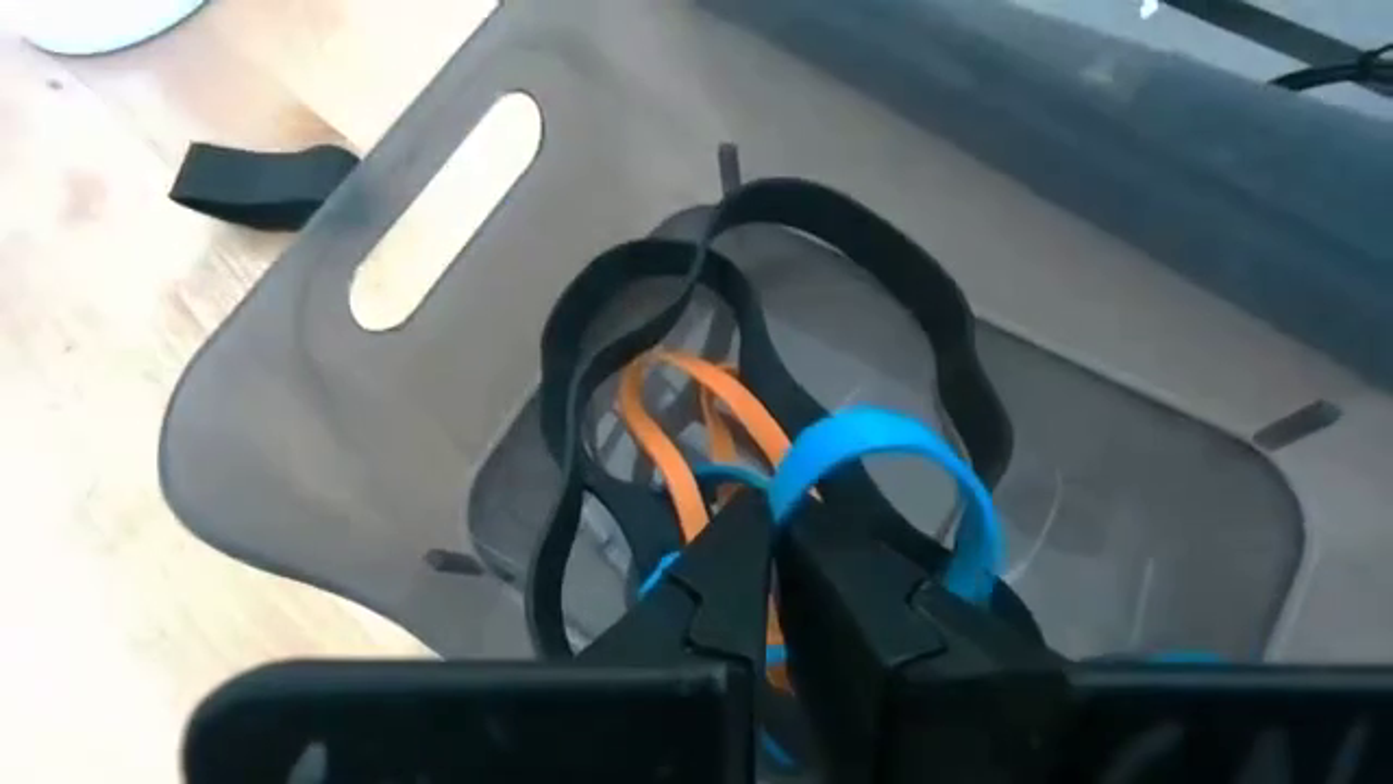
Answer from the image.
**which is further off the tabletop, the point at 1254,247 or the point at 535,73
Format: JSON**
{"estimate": "point at 535,73"}

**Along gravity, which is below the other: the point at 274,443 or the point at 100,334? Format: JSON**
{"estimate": "point at 100,334"}

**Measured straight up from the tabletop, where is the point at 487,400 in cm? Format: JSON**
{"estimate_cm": 0.0}

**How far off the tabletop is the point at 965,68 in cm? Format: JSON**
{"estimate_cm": 1.9}

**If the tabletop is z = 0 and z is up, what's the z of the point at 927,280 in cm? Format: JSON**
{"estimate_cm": 1.9}

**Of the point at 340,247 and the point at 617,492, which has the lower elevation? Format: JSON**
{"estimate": "point at 617,492"}

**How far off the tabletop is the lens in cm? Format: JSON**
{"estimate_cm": 17.1}

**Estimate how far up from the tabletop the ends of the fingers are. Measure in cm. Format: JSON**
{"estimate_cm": 6.2}

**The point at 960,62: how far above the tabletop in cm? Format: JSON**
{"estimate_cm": 1.9}

